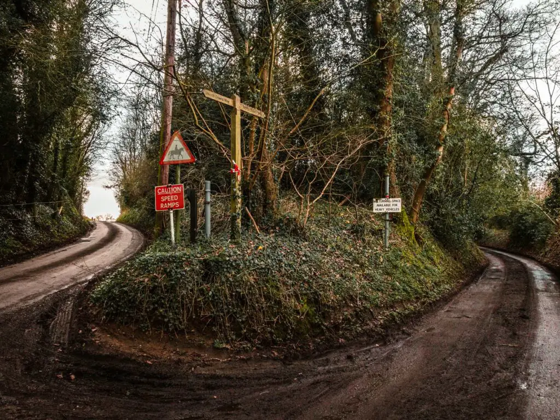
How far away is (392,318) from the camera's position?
609 centimetres

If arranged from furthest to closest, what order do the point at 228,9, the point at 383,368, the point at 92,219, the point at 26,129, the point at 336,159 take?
the point at 92,219 → the point at 26,129 → the point at 336,159 → the point at 228,9 → the point at 383,368

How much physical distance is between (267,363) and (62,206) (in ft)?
54.0

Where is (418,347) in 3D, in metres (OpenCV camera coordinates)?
(2.13, 2.11, 4.95)

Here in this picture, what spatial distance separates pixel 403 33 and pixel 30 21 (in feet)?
39.2

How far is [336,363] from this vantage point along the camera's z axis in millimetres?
4418

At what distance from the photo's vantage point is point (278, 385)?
3.81m

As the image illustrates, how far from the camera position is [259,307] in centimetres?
497

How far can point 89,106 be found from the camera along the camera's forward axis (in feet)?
43.0

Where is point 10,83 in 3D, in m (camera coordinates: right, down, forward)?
(-8.49, -3.98, 10.13)

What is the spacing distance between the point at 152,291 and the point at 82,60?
8318 millimetres

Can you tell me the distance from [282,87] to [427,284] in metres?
6.62

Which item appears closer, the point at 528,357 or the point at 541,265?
the point at 528,357

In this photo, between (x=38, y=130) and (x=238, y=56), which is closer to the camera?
(x=238, y=56)

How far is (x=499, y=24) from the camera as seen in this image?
1129cm

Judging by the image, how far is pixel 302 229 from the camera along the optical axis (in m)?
7.47

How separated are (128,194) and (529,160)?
27.6 m

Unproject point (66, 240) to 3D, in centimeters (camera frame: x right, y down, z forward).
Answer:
(-946, 137, 1431)

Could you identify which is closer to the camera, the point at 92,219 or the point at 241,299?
the point at 241,299

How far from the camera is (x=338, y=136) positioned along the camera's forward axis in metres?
10.5

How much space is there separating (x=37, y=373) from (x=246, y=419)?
8.49ft

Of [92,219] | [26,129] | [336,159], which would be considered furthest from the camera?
[92,219]

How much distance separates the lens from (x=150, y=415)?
3.14 meters
